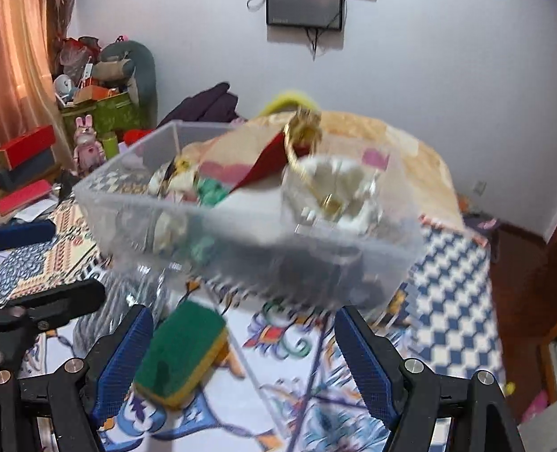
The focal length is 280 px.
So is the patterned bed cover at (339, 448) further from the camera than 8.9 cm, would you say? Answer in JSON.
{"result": true}
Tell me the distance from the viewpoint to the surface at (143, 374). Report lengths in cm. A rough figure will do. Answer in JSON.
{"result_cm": 12}
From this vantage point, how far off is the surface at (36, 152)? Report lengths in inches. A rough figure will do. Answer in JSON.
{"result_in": 31}
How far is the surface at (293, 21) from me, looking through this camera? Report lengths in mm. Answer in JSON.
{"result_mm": 1154}
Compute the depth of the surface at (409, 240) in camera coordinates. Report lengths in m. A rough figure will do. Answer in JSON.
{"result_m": 0.16}
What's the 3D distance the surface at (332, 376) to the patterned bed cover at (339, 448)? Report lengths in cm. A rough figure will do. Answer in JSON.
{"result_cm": 5}
